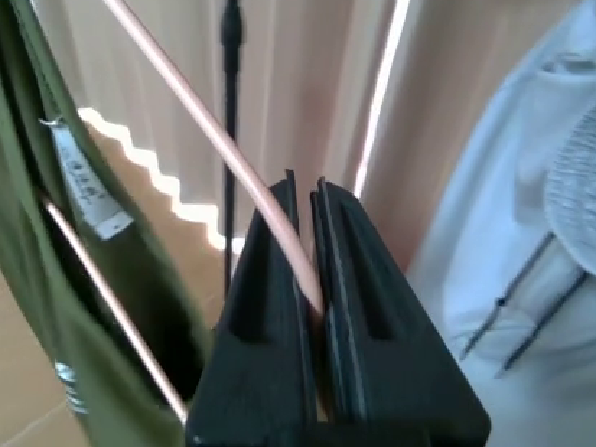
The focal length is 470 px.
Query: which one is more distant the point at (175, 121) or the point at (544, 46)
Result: the point at (175, 121)
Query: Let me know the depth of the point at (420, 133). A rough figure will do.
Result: ~74 cm
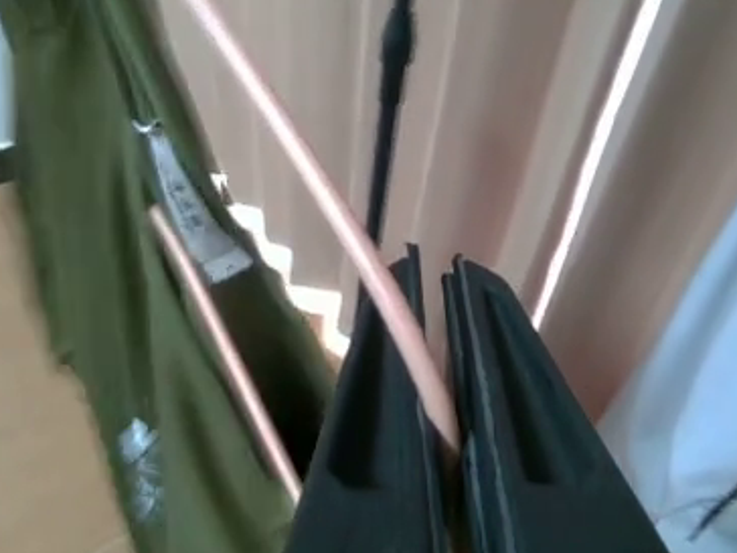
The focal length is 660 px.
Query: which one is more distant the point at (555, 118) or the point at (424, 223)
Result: the point at (424, 223)
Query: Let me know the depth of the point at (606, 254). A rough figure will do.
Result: ~77 cm
